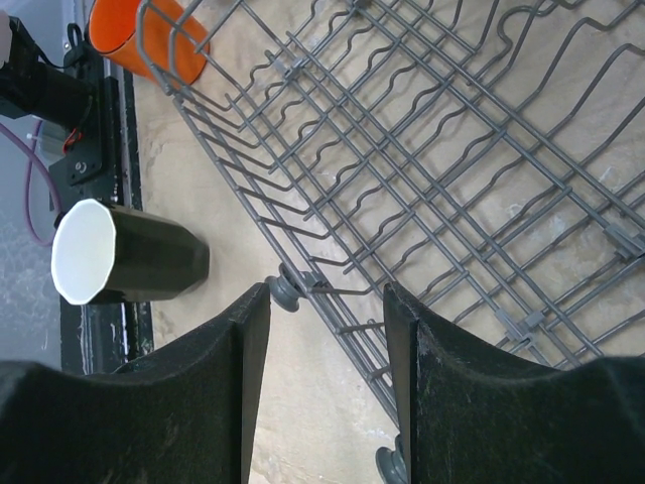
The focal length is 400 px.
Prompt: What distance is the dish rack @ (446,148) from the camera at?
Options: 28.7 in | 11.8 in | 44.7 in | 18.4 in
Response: 11.8 in

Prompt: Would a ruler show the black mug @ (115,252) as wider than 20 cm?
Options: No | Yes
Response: No

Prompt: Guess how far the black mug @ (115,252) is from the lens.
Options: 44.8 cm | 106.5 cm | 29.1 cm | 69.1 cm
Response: 29.1 cm

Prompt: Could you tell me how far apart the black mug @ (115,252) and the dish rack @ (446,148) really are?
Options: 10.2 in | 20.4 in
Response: 10.2 in

